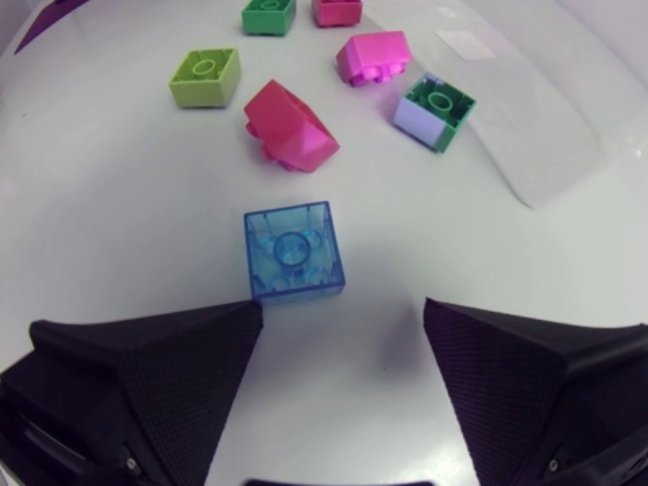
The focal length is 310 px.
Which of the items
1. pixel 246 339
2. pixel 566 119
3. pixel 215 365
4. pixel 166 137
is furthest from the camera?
pixel 566 119

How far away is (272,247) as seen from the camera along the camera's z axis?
0.377ft

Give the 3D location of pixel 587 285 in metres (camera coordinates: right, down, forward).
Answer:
(0.148, 0.027, 0.125)

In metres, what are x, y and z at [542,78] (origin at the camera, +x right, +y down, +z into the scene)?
(0.185, -0.140, 0.186)

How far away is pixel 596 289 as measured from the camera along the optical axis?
0.12 m

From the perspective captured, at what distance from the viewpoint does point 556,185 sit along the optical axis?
14.6 centimetres

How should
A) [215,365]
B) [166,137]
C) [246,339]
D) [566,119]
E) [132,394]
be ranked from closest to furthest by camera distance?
[132,394]
[215,365]
[246,339]
[166,137]
[566,119]

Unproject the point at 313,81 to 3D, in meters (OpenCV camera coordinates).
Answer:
(-0.007, -0.095, 0.164)

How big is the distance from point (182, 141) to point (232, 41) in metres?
0.10

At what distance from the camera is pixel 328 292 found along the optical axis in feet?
0.38

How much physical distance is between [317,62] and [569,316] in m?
0.21

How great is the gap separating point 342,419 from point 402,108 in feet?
0.47

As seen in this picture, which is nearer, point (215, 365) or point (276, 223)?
point (215, 365)

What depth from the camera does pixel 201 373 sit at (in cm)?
6.9

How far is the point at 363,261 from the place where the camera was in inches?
5.03

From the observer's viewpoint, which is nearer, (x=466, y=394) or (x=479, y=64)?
(x=466, y=394)

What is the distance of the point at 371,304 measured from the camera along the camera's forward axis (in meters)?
0.12

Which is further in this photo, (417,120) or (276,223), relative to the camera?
(417,120)

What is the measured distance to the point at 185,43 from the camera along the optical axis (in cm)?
17.9

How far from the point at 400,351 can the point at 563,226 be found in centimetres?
12.1

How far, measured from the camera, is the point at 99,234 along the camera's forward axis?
0.13m

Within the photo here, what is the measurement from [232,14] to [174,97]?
0.394ft
